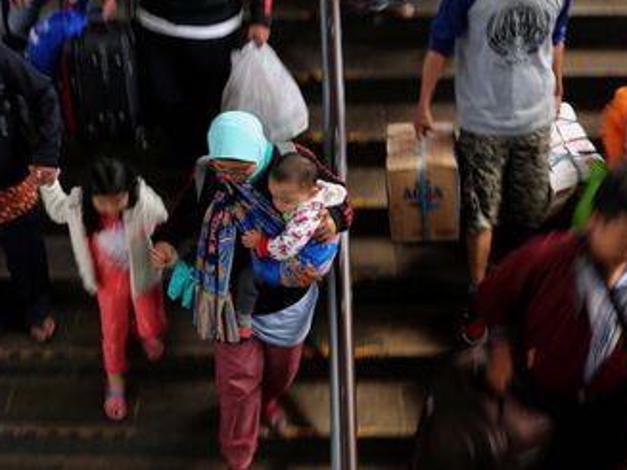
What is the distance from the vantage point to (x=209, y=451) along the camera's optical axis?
13.5ft

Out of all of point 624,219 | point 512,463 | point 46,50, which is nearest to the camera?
point 624,219

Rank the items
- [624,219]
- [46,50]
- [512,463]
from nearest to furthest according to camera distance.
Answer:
[624,219] < [512,463] < [46,50]

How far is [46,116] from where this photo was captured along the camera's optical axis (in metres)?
3.46

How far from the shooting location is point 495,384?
315 centimetres

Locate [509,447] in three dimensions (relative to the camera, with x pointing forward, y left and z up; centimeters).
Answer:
(317, -62, -68)

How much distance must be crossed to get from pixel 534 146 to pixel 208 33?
1.36m

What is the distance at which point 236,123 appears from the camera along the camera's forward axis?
9.88 feet

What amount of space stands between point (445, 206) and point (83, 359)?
1.72m

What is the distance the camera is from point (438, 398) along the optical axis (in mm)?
3316

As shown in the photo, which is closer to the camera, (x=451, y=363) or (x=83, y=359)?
(x=451, y=363)

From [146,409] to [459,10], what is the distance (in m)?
2.11

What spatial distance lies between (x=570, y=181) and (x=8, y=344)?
8.28ft

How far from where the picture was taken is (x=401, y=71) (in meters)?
4.86

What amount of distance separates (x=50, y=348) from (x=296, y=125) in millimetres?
1461

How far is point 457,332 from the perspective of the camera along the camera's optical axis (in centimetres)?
430

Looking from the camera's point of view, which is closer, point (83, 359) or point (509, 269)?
point (509, 269)

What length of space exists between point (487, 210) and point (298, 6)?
5.59 ft

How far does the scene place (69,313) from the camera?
4372 millimetres

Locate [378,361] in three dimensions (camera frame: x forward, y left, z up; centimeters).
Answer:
(426, -28, -55)

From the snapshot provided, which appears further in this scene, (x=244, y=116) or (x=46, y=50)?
(x=46, y=50)

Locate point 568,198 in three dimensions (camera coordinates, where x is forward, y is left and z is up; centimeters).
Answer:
(407, -104, 15)

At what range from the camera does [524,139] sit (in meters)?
3.76
